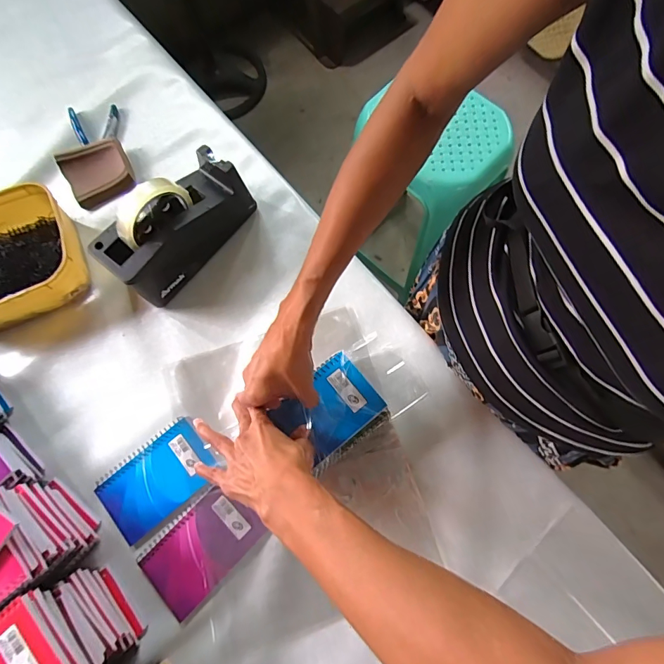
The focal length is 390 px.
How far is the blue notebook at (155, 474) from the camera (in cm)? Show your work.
Opposite edges: (112, 520), (205, 444)
Physical size ≈ 14.3 cm
Size in pixels = √((205 − 112)² + (520 − 444)²) = 120 px
Depth = focal length × physical size / size in pixels = 390 × 14.3 / 120 = 46.5 cm
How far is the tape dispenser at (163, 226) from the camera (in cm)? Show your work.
Opposite edges: (118, 279), (233, 164)
Physical size ≈ 21.0 cm
Size in pixels = √((233 − 118)² + (279 − 164)²) = 163 px
Depth = focal length × physical size / size in pixels = 390 × 21.0 / 163 = 50.2 cm
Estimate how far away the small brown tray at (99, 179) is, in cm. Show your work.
Opposite edges: (75, 148), (105, 204)
Physical size ≈ 9.4 cm
Size in pixels = √((105 − 75)² + (204 − 148)²) = 64 px
Depth = focal length × physical size / size in pixels = 390 × 9.4 / 64 = 57.3 cm
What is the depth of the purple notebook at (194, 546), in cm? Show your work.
Opposite edges: (247, 508), (160, 597)
Physical size ≈ 14.2 cm
Size in pixels = √((247 − 160)² + (597 − 508)²) = 124 px
Depth = focal length × physical size / size in pixels = 390 × 14.2 / 124 = 44.7 cm
